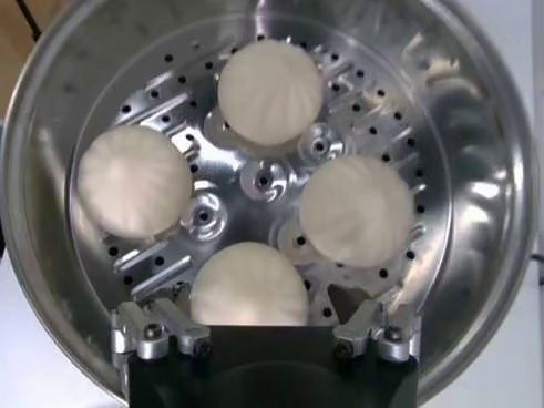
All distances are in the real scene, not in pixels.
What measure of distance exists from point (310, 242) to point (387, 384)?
0.128 meters

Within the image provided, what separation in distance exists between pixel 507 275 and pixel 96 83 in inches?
11.30

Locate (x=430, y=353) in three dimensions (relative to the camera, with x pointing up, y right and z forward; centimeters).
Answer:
(-7.7, 8.2, 19.5)

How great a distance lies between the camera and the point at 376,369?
14.5cm

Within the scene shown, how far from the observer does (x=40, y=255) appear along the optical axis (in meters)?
0.191

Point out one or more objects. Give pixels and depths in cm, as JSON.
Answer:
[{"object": "hole-dotted floor", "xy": [406, 149], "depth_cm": 28.8}]

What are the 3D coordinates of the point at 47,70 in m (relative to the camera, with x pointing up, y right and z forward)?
(0.079, -0.133, 0.207)

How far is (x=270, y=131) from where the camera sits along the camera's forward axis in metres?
0.262

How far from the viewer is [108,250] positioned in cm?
24.9

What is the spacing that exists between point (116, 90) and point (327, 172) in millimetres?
172

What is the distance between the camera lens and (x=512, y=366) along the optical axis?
0.405m

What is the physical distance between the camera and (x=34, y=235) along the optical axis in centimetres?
19.2

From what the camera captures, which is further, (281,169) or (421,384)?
(281,169)

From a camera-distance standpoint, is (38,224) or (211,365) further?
(38,224)

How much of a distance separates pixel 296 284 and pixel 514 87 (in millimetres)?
174

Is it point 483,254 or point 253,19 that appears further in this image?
point 253,19

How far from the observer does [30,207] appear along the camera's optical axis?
0.194m

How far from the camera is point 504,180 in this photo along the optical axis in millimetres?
218
